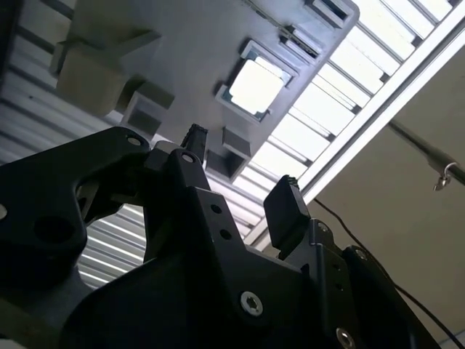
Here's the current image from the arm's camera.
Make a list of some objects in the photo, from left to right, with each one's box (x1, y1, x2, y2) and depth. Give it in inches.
beige block: [57, 44, 128, 116], 5.9 in
black metal rod: [388, 121, 465, 185], 18.3 in

